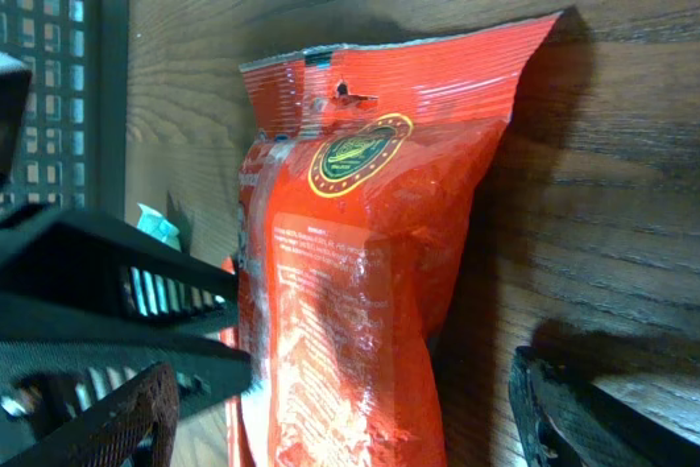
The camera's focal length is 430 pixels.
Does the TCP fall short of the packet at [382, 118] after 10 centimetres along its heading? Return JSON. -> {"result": false}
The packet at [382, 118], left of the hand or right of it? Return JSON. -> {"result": "right"}
